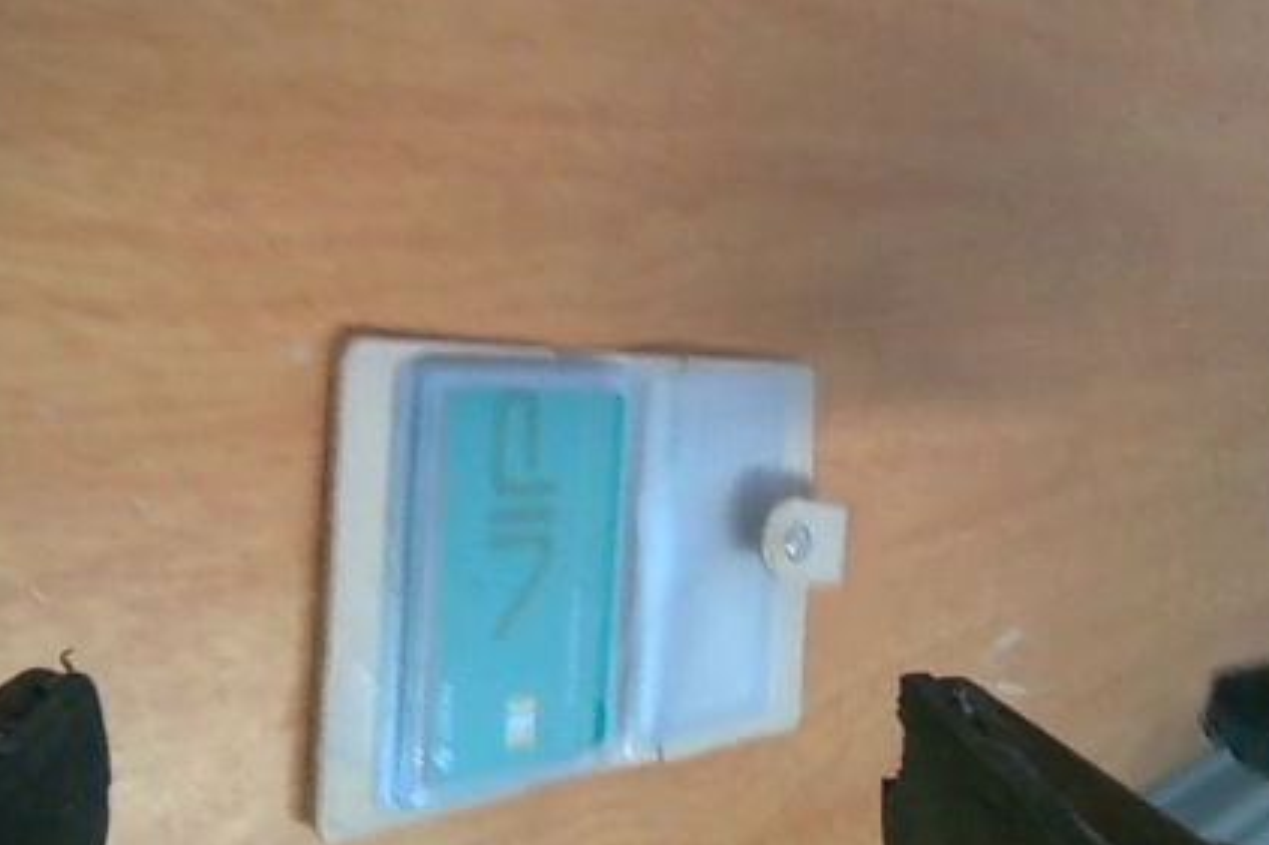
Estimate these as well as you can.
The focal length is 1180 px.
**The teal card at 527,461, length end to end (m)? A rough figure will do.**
about 0.09 meters

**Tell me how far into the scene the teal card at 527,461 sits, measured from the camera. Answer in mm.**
about 263 millimeters

